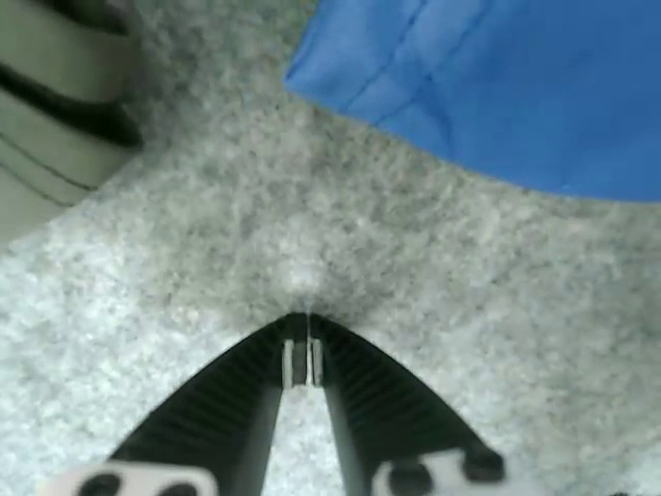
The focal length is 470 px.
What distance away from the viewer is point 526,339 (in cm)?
13.1

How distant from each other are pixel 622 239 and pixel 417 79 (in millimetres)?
68

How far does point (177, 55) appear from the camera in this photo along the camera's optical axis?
0.089 meters

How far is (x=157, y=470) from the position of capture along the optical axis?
0.245 feet

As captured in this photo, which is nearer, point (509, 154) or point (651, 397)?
point (509, 154)

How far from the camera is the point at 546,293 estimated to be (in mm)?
123

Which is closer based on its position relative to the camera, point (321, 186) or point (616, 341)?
point (321, 186)

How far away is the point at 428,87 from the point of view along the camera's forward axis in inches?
3.72

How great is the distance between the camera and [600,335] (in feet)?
0.432

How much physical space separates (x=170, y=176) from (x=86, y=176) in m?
0.018

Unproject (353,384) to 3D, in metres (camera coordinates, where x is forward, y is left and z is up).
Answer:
(0.102, -0.006, -0.029)

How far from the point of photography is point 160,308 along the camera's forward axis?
0.381 ft

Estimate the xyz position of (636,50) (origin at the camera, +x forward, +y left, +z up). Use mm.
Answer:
(94, -62, 40)

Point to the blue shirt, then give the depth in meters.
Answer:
(496, 83), 0.095 meters

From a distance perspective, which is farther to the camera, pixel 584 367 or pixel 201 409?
pixel 584 367

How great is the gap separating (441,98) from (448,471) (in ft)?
0.229

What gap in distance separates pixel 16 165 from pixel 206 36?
1.58 inches

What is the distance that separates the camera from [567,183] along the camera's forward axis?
0.354ft
